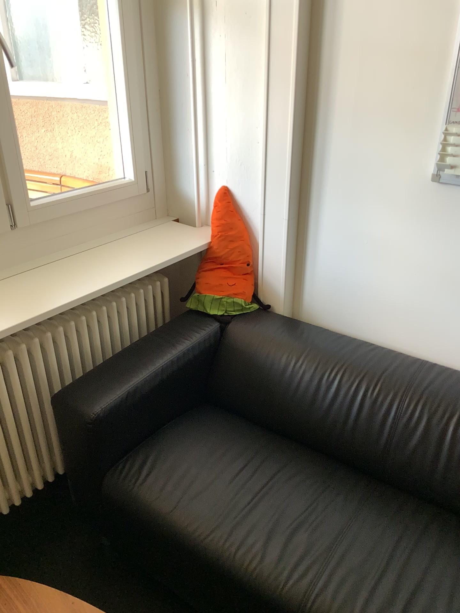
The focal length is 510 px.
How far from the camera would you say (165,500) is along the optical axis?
1472 mm

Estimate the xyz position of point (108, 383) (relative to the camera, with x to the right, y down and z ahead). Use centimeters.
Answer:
(-43, 30, 181)

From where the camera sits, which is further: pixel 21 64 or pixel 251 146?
pixel 21 64

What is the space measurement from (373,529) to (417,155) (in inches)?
42.8

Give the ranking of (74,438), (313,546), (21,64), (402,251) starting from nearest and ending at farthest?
(313,546), (74,438), (402,251), (21,64)

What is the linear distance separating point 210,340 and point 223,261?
32cm

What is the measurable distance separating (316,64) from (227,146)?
0.46m

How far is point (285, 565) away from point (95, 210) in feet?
4.60

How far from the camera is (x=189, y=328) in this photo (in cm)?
203

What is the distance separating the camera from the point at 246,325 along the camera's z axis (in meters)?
1.91

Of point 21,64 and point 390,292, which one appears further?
point 21,64

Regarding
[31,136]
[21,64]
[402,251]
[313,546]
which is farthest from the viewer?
[31,136]

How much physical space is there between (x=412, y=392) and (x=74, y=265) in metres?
1.20

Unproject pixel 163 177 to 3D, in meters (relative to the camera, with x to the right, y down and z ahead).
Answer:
(-0.29, -0.54, 2.24)

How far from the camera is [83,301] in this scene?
1.70m

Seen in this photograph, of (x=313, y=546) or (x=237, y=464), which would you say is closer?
(x=313, y=546)

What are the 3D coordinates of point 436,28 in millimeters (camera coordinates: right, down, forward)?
(562, -736, 1377)

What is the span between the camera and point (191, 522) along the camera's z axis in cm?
141

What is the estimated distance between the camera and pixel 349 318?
75.2 inches

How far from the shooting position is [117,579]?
67.0 inches

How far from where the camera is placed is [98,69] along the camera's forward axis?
2.26 m

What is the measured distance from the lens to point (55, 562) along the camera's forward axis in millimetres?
1738

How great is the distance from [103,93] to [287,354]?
56.9 inches
